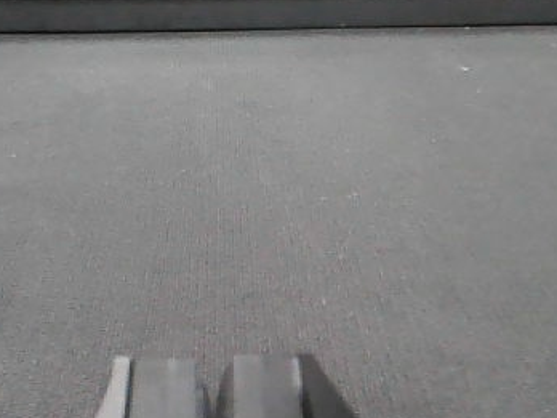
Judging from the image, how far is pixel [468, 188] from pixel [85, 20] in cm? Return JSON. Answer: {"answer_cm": 56.7}
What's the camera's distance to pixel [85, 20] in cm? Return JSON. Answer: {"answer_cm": 93.4}
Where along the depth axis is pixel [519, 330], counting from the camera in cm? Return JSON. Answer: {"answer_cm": 40.1}
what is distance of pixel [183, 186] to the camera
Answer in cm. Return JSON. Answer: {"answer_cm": 54.8}
